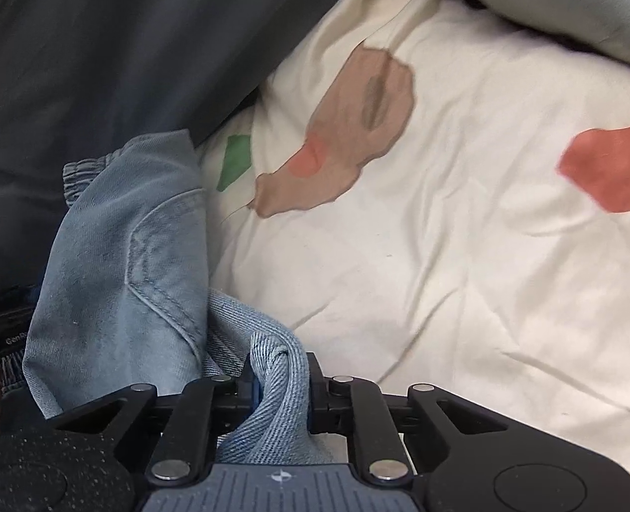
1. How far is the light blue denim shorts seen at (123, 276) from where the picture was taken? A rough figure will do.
15 cm
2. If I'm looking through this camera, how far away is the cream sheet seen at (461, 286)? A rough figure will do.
19 cm
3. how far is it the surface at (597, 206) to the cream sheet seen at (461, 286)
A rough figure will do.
10 cm
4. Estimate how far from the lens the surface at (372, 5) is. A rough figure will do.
24 cm
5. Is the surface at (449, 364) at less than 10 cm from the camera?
No
